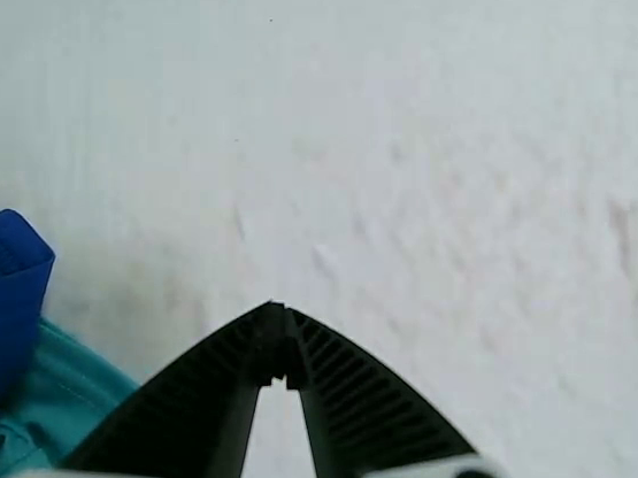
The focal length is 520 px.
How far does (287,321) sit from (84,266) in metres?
0.123

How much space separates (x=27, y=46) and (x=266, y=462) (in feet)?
0.702

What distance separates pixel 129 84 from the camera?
23.4 cm

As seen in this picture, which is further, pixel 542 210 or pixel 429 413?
pixel 542 210

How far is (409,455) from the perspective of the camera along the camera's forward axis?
0.273 ft

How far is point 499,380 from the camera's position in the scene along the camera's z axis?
19.6 cm

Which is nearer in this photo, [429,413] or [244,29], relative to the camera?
[429,413]

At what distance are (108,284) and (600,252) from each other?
197 millimetres

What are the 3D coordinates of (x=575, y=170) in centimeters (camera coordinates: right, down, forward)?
(10.5, -2.8, 21.5)

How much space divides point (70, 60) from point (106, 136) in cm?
4.4

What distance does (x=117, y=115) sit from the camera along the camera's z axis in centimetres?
23.0

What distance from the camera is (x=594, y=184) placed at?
21.3 cm

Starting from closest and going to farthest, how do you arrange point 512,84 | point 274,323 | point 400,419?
1. point 400,419
2. point 274,323
3. point 512,84

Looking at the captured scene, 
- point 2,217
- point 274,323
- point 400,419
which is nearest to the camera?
point 400,419

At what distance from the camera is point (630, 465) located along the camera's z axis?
0.187 m

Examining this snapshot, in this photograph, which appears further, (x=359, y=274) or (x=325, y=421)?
(x=359, y=274)

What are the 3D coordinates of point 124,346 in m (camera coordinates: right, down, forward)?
(-0.077, 0.042, 0.204)

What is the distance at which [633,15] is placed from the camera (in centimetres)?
23.2

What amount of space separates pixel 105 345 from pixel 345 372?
134 millimetres

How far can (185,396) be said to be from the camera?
97 millimetres

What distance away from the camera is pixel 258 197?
218mm

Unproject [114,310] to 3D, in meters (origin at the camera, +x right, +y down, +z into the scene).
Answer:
(-0.082, 0.029, 0.208)
